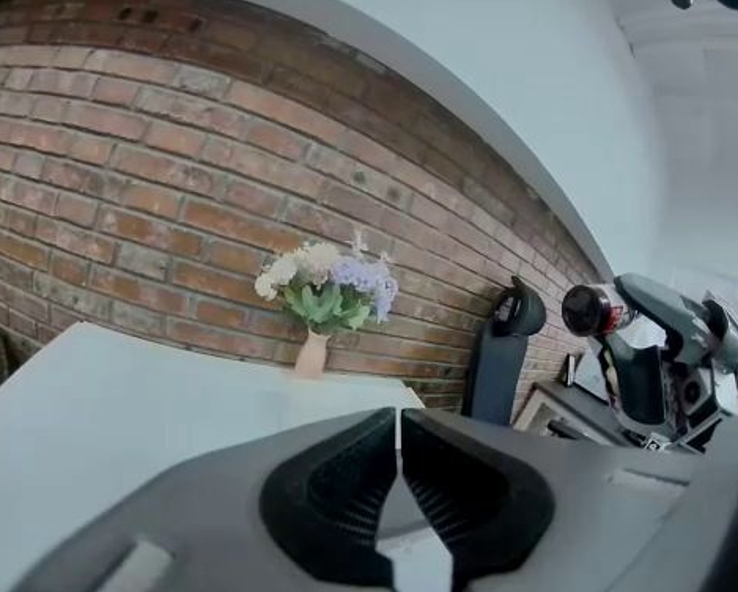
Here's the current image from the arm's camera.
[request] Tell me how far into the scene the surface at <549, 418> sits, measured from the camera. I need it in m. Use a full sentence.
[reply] The scene depth at the surface at <549, 418> is 1.099m.
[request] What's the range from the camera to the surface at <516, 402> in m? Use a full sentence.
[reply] The estimated depth of the surface at <516, 402> from the camera is 1.014m.
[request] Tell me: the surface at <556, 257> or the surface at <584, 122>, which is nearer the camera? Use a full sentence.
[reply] Comparing how far the surface at <556, 257> and the surface at <584, 122> are from the camera, the nearer is the surface at <584, 122>.
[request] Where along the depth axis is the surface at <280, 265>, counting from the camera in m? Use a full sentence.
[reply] The photo places the surface at <280, 265> at a depth of 0.385m.
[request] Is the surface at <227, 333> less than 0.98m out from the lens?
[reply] yes
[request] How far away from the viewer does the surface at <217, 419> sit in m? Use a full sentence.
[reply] The camera is separated from the surface at <217, 419> by 0.335m.
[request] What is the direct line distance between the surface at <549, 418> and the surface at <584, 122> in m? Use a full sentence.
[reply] The straight-line distance between the surface at <549, 418> and the surface at <584, 122> is 1.512m.
